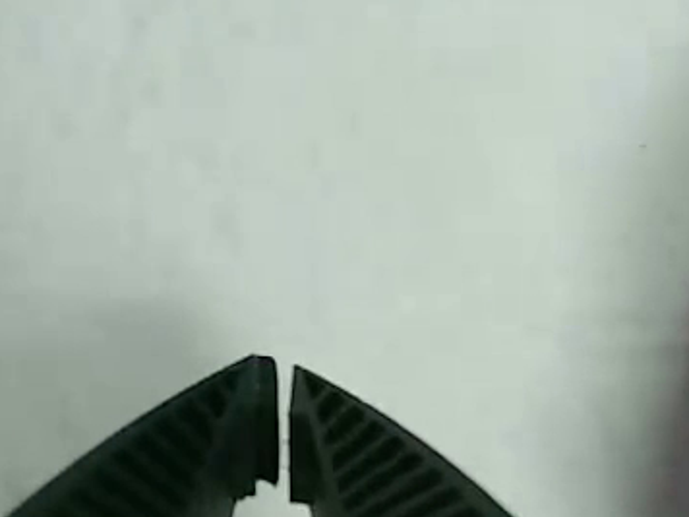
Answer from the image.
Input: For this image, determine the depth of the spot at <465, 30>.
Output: 16.3 centimeters.
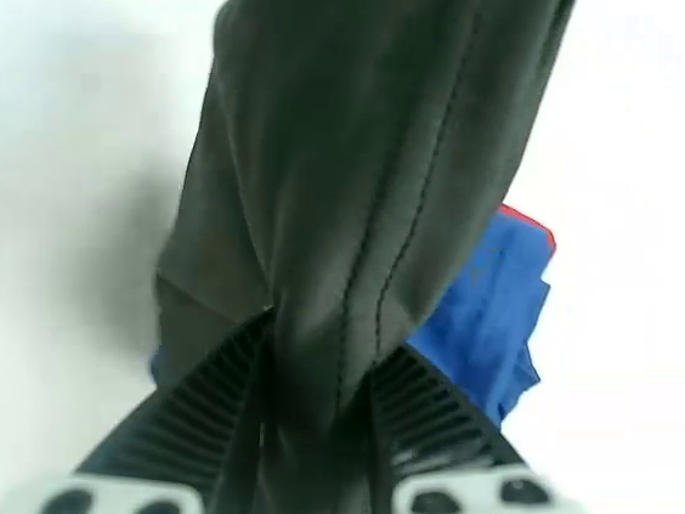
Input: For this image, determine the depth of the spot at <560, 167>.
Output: 33.8 centimeters.
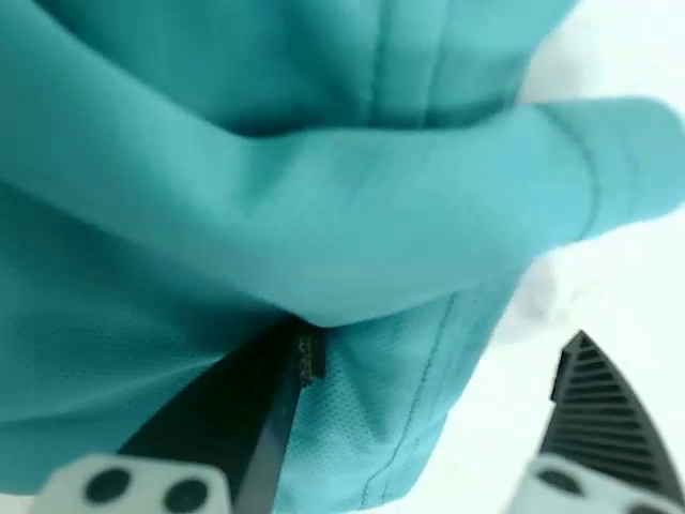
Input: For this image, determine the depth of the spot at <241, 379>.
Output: 10.1 centimeters.
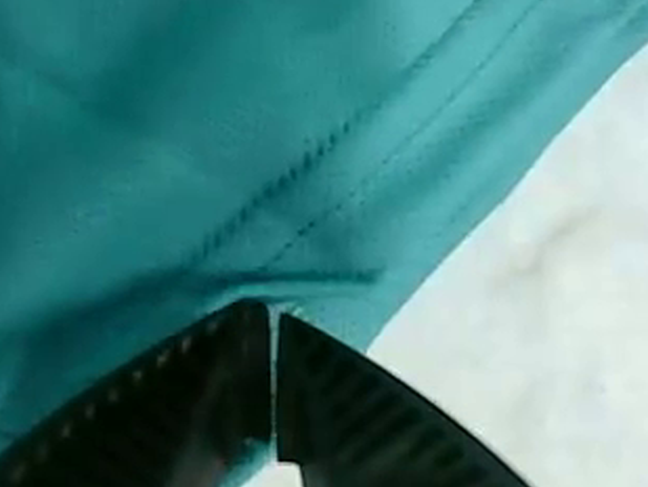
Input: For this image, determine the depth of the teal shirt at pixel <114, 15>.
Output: 13.7 centimeters.
